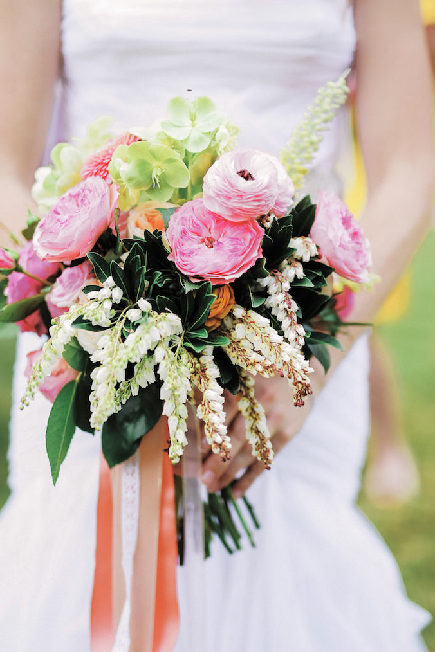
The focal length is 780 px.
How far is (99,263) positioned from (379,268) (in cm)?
81

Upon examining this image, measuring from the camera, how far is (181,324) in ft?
4.11

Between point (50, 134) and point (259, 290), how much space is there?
102 centimetres

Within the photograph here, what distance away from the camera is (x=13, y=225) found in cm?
170

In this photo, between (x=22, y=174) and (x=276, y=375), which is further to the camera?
(x=22, y=174)

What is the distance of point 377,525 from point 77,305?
2716mm

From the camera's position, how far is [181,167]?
1.26 meters

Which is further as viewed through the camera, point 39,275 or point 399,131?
point 399,131

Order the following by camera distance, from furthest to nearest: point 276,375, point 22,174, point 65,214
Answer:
1. point 22,174
2. point 276,375
3. point 65,214

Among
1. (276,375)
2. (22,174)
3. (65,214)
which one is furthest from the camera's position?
(22,174)

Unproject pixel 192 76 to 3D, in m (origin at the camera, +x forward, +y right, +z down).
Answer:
(1.83, -0.06, -0.59)

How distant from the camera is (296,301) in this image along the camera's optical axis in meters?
1.40

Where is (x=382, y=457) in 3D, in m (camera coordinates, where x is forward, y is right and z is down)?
(3.91, 0.82, 0.66)

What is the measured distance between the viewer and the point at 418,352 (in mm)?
5741

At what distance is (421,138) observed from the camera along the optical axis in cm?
187

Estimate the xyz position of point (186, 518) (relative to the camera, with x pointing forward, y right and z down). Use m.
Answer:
(1.56, -0.06, 0.38)

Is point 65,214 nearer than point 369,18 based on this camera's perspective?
Yes

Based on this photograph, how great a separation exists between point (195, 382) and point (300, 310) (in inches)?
9.3

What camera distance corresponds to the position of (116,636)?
1533 millimetres

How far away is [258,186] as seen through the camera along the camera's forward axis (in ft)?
3.96

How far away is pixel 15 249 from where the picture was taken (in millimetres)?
1637

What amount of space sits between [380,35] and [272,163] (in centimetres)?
76

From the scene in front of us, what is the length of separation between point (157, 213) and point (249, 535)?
734 mm
